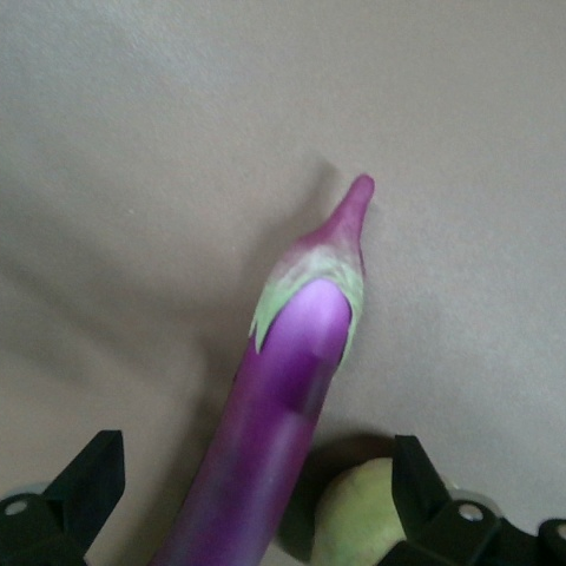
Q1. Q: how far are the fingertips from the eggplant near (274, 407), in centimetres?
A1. 2.0 cm

